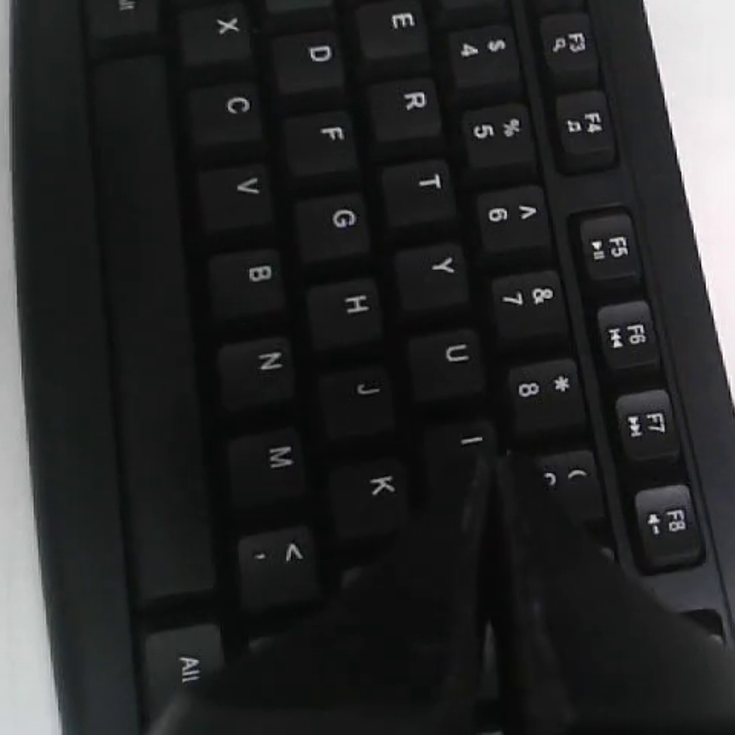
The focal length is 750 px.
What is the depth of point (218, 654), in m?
0.140
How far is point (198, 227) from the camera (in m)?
0.157
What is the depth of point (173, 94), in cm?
16.2
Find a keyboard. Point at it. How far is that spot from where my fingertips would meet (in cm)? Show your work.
Where the fingertips would meet: at (490, 550), depth ≈ 12.0 cm
Keyboard: at (300, 230), depth ≈ 15.6 cm
Forward = object depth − fingertip depth = 15.6 − 12.0 = 3.6 cm
Right of the fingertips ≈ -3.9 cm
Down from the fingertips ≈ -5.6 cm
Distance = √(forward² + right² + down²) = √(3.6² + (-3.9)² + (-5.6)²) = 7.7 cm
